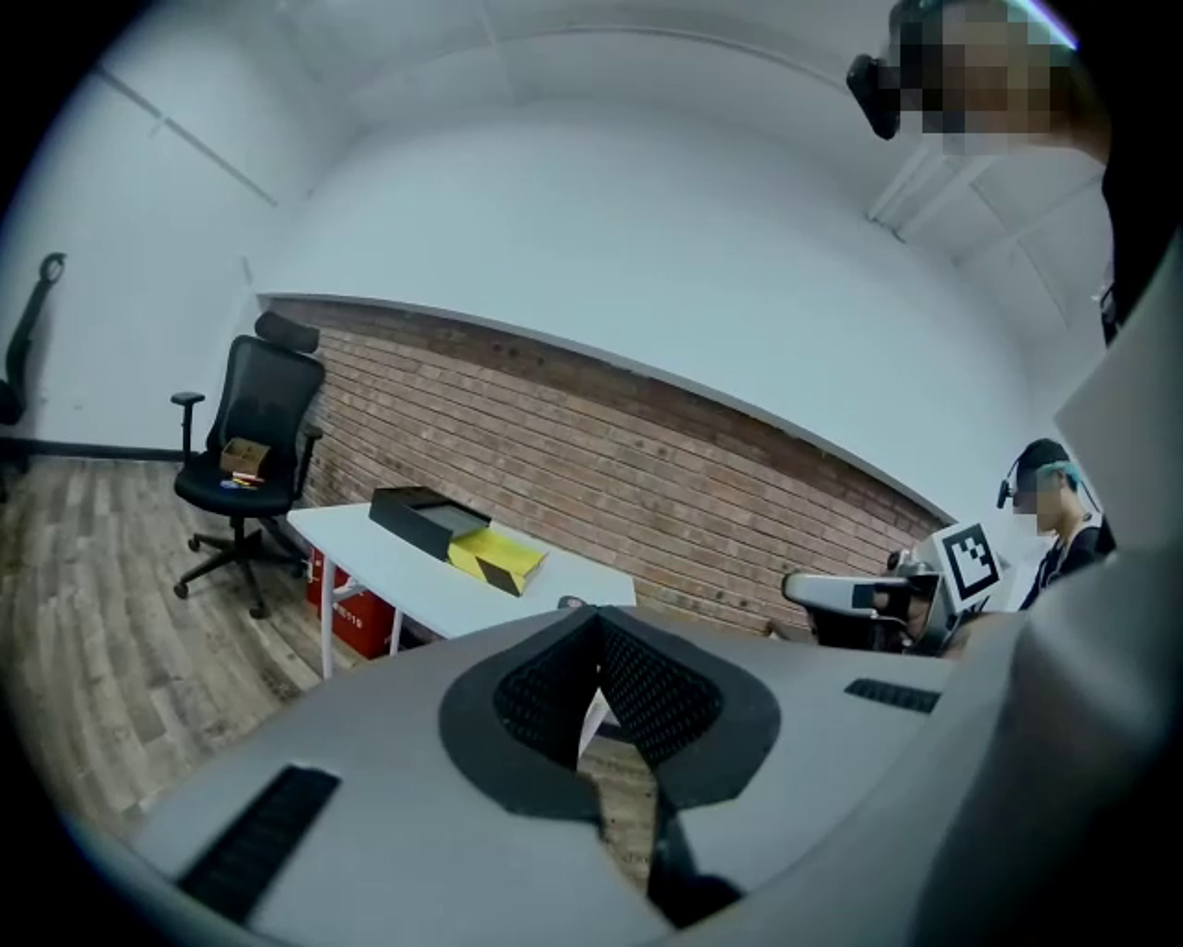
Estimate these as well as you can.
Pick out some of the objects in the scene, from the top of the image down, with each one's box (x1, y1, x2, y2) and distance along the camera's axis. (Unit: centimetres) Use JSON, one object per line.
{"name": "black and yellow box", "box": [447, 527, 545, 596], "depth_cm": 69.2}
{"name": "red box", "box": [307, 549, 394, 658], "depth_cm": 83.0}

